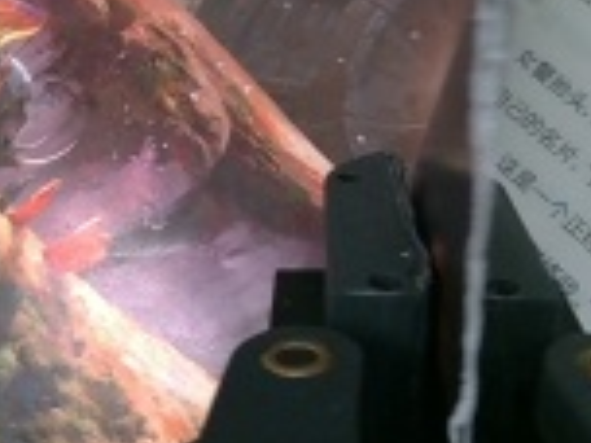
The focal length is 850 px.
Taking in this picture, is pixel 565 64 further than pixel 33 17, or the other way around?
pixel 33 17

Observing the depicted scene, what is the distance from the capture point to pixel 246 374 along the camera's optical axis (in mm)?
70

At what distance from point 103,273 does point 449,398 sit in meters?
0.073

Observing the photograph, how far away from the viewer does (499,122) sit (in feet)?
0.428

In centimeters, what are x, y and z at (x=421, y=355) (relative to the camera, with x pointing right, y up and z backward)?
(1.2, -1.3, -8.0)

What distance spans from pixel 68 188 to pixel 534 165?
76 mm

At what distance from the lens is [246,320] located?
12.1 centimetres

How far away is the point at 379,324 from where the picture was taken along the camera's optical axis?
7.9 centimetres

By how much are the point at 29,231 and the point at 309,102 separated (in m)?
0.052

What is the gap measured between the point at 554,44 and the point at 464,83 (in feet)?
0.083

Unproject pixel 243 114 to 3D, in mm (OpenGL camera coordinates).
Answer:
(-8, 17, -138)

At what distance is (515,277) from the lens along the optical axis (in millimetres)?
80

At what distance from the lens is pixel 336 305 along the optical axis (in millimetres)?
80

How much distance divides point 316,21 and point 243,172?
0.028 meters

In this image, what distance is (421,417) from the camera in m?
0.081

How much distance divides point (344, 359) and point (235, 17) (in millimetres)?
86

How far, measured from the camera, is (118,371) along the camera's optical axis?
132 mm

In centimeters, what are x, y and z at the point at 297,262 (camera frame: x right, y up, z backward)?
(0.0, -0.6, -11.6)

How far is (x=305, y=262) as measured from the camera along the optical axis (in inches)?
4.44
